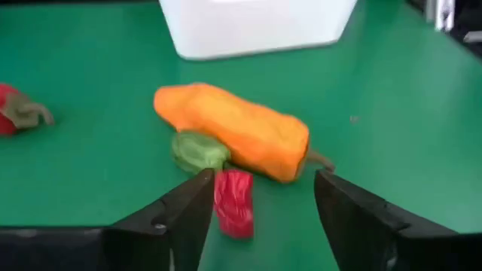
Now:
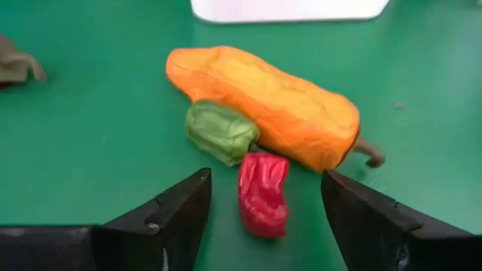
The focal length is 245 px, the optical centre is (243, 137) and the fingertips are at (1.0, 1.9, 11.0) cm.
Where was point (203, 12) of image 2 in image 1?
[185, 51]
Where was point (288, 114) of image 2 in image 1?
[252, 136]
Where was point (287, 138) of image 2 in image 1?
[252, 156]
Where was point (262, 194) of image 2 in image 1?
[232, 203]
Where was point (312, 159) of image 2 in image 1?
[274, 171]
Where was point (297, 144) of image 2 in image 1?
[260, 160]
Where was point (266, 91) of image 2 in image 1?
[233, 119]
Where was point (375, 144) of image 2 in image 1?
[325, 154]
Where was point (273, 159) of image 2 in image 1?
[239, 175]
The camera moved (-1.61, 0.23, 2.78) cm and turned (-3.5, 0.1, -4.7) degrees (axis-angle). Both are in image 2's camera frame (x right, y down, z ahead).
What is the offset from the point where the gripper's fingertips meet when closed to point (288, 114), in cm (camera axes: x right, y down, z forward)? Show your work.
Same point in image 1: (252, 136)
Lens distortion: small
Corrected for the turn = (252, 136) rotated by (3.5, -0.1, 4.7) degrees = (252, 122)
Disparity in x = 252 - 288 = -36 px
Pixels from centre = 252 - 243 = 9 px
Depth = (focal length * move right - pixels from centre * move ahead) / disparity = (245 * (-1.61) - 9 * 2.78) / (-36) = (-394.45 - 25.02) / (-36) = -419.47 / (-36) = 11.7 cm
Right of the camera = (x - centre x) * depth / focal length = (288 - 243) * 11.7 / 245 = 2.1 cm
Down from the camera = (y - centre y) * depth / focal length = (114 - 137) * 11.7 / 245 = -1.1 cm
From the fingertips = (right, down, depth) - fingertips = (2.1, -1.1, 11.7) - (1.0, 1.9, 11.0) = (1.1, -3.0, 0.7) cm
Would closing now pinch that exact spot? no
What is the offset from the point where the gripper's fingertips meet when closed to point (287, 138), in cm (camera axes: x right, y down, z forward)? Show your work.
Same point in image 1: (252, 156)
Lens distortion: small
Corrected for the turn = (252, 156) rotated by (3.5, -0.1, 4.7) degrees = (251, 142)
Disparity in x = 251 - 287 = -36 px
Pixels from centre = 251 - 243 = 8 px
Depth = (focal length * move right - pixels from centre * move ahead) / disparity = (245 * (-1.61) - 8 * 2.78) / (-36) = (-394.45 - 22.24) / (-36) = -416.69 / (-36) = 11.6 cm
Right of the camera = (x - centre x) * depth / focal length = (287 - 243) * 11.6 / 245 = 2.1 cm
Down from the camera = (y - centre y) * depth / focal length = (138 - 137) * 11.6 / 245 = 0.0 cm
From the fingertips = (right, down, depth) - fingertips = (2.1, 0.0, 11.6) - (1.0, 1.9, 11.0) = (1.1, -1.9, 0.6) cm
Would closing now pinch that exact spot? maybe
